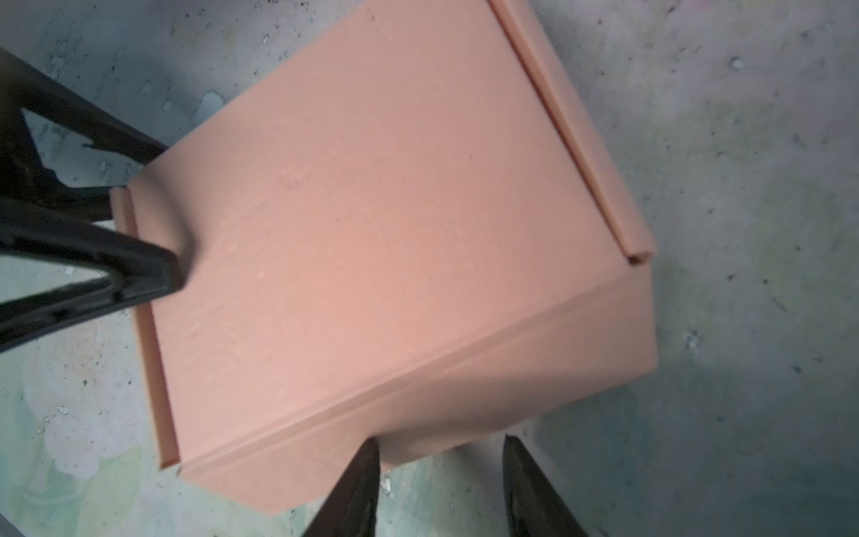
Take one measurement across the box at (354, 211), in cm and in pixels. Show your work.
Real size ≈ 13.4 cm
Edge pixels: (294, 55), (445, 449)
Size in the image = √((445 - 294)² + (449 - 55)²) = 422 px
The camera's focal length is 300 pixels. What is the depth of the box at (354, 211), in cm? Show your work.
Depth = focal length × real size / size in the image = 300 × 13.4 / 422 = 9.5 cm
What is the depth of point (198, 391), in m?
0.095
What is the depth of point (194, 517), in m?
0.145
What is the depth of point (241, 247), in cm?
9.7
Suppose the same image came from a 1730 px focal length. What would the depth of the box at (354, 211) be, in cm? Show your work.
Depth = focal length × real size / size in the image = 1730 × 13.4 / 422 = 54.9 cm
